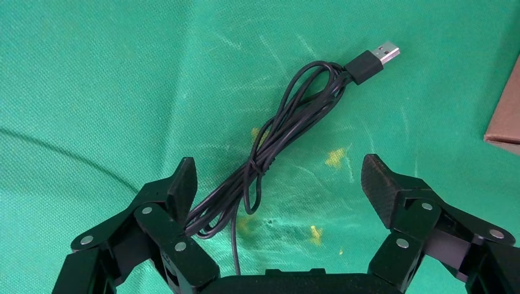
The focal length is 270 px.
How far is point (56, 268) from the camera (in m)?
0.166
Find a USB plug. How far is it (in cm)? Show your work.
Position in the image: (374, 59)
Endpoints: (352, 75), (394, 45)
Size in the image = sqrt((394 - 352)^2 + (75 - 45)^2) = 52 px
Real size: about 3.3 cm
Distance = focal length * real size / size in the image = 270 * 3.3 / 52 = 17.1 cm
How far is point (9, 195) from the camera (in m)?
0.153
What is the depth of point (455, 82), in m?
0.198
